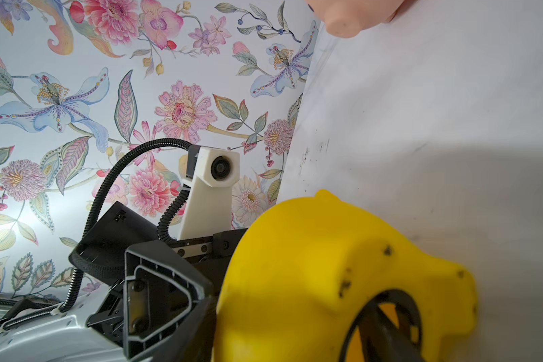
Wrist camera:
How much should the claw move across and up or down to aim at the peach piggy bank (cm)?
4.7 centimetres to the right and 12.0 centimetres up should do it.
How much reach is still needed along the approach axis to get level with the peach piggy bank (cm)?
14.5 centimetres more.
